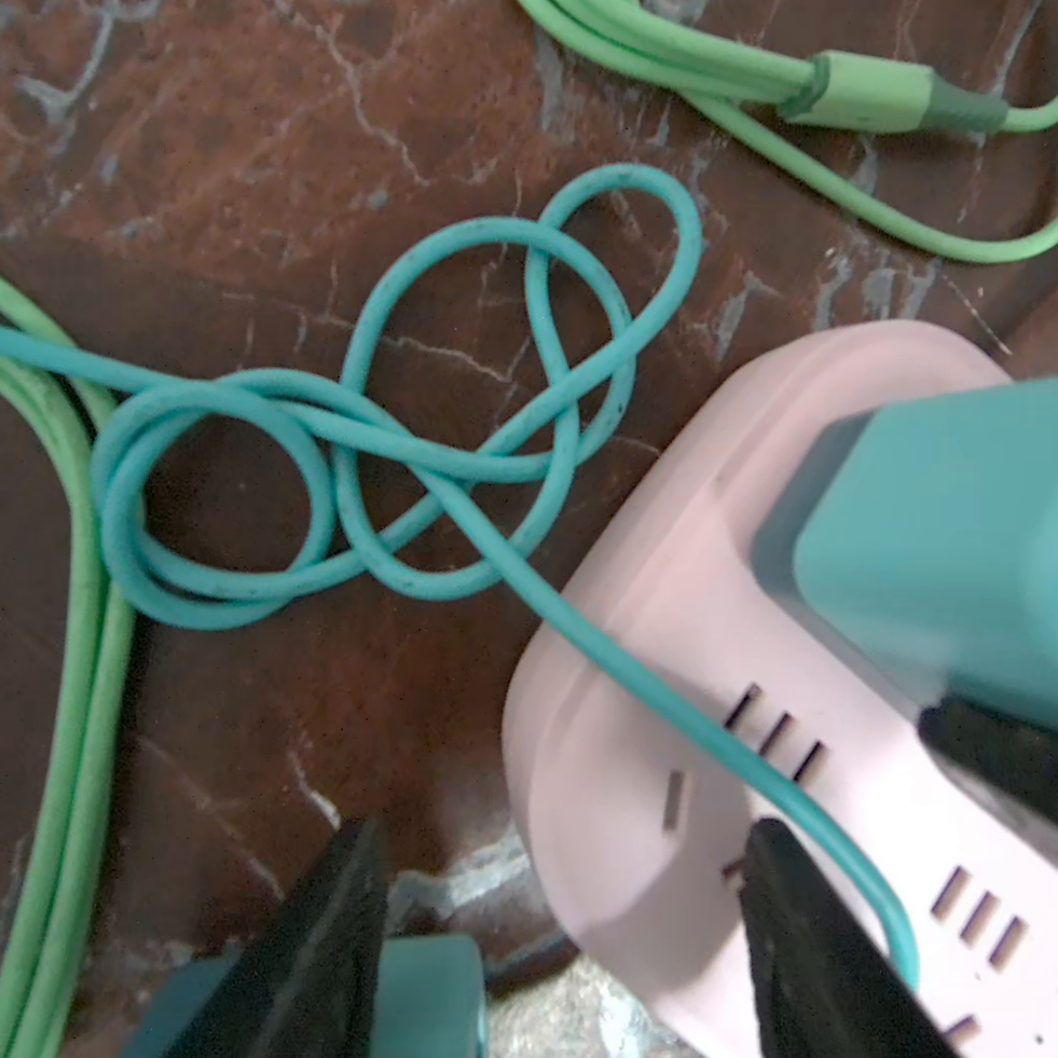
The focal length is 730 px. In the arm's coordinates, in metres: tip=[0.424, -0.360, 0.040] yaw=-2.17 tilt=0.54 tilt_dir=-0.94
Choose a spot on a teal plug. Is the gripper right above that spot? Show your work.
Teal plug: pixel (1022, 545)
Going straight down, the gripper lands at: (558, 867)
Error right in the picture ~ 0.034 m
Error up in the picture ~ 0.041 m
Picture right, in the arm's axes = (cos(yaw), sin(yaw)) = (cos(-2.17), sin(-2.17)) = (-0.564, -0.826)
Picture up, in the arm's axes = (-sin(yaw), cos(yaw)) = (0.826, -0.564)
Move = error right * picture right + error up * picture up = 0.034 * (-0.564, -0.826) + 0.041 * (0.826, -0.564) = (0.015, -0.051) m
New position = tip + move = (0.424, -0.360) + (0.015, -0.051) = (0.439, -0.411) m
Length of the move = sqrt(0.015**2 + (-0.051)**2) = 0.053 m
Lined up (within 0.02 m)? 0.053 >= 0.02, so no
